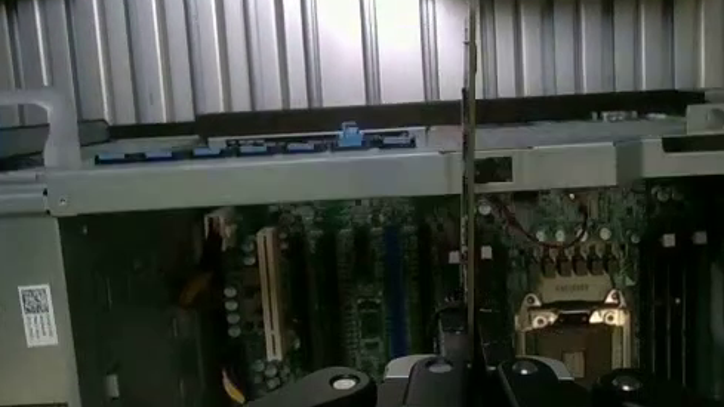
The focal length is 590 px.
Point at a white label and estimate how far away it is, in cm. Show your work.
Location: (37, 295)
Edge pixels: (33, 286), (43, 346)
Size in the image = sqrt((43 - 33)^2 + (346 - 286)^2) = 61 px
Real size ≈ 2.5 cm
Distance = focal length * real size / size in the image = 590 * 2.5 / 61 = 24.2 cm
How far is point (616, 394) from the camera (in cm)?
10.0
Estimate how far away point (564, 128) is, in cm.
30.9
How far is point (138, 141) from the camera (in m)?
0.375
